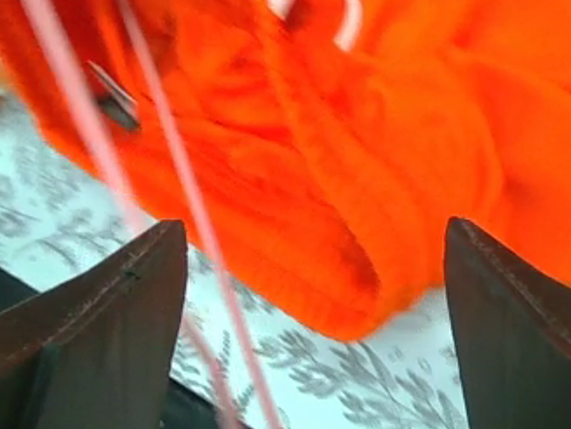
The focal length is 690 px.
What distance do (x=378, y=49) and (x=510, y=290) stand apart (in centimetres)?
22.9

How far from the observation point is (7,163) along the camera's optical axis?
0.436m

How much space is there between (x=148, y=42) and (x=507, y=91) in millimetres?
176

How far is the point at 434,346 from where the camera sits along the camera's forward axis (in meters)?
0.312

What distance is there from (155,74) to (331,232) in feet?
0.400

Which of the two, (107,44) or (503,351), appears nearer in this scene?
(503,351)

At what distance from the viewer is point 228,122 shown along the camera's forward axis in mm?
326

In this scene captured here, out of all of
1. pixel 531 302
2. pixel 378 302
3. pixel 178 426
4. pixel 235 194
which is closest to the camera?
pixel 531 302

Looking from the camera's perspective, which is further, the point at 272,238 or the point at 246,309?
the point at 246,309

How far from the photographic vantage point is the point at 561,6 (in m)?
0.263

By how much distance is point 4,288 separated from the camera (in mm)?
434

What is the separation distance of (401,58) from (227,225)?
0.107 m

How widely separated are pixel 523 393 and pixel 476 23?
0.221 meters

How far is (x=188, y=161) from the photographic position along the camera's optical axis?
1.073 feet

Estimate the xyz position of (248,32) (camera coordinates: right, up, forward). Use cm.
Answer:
(-1.7, 8.1, 29.9)

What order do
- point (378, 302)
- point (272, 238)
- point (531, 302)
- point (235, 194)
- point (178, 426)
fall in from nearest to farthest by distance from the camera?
point (531, 302), point (378, 302), point (272, 238), point (235, 194), point (178, 426)

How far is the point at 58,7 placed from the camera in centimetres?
33.9

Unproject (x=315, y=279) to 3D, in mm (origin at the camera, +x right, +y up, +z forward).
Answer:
(13, -26, 284)

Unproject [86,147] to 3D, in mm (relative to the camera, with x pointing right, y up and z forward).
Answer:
(-90, 31, 312)

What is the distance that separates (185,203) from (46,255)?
0.143 meters

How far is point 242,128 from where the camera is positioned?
32.5 centimetres

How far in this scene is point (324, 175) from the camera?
246 millimetres

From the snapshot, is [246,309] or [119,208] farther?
[119,208]
